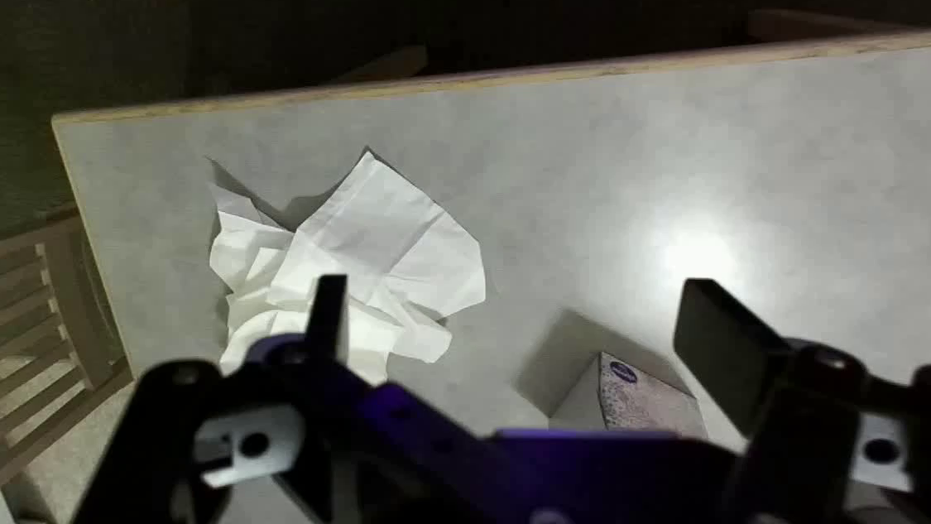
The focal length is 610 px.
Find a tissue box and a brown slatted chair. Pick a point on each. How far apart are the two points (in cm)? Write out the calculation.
Tissue box: at (645, 396), depth ~ 60.0 cm
Brown slatted chair: at (76, 318), depth ~ 120.0 cm
Difference across the image ~ 88.6 cm
Depth difference = 120.0 - 60.0 = 60.0 cm
Distance = sqrt(difference across the image**2 + depth difference**2) = sqrt(88.6**2 + 60.0**2) = 107.0 cm
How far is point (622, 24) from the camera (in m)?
1.225
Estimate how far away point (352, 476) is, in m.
0.096
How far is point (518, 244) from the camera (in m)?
0.626
